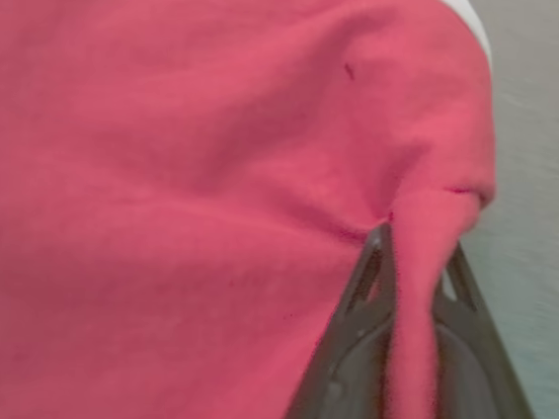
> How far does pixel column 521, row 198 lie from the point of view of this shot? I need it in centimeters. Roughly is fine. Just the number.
17
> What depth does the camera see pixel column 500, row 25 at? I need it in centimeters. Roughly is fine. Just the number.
23
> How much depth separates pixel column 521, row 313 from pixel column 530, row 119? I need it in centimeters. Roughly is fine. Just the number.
4
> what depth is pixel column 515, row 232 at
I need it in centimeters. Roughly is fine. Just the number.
16
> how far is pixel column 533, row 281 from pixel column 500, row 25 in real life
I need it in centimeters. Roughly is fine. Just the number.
14
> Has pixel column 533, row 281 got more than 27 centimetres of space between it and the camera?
no
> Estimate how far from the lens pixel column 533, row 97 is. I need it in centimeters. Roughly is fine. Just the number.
20
